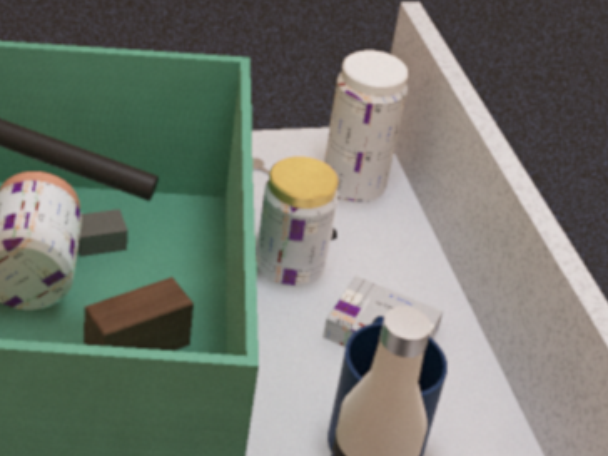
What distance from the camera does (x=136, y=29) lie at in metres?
2.64

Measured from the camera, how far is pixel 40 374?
819 mm

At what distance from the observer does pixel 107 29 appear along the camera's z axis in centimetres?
262.7

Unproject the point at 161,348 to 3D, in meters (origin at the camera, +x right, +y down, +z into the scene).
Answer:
(-0.125, 0.106, 1.034)

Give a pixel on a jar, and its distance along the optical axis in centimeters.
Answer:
[296,221], 108.1 centimeters

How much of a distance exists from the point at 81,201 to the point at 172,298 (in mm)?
221

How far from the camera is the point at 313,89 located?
253.6 centimetres

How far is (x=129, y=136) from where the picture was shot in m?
1.17

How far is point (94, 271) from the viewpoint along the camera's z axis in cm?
111.4

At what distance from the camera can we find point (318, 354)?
107.5 centimetres

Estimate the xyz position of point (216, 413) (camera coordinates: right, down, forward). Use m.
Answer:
(-0.063, 0.133, 0.852)

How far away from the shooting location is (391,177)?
1292 millimetres

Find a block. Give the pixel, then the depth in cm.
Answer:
(141, 319), 99.7 cm
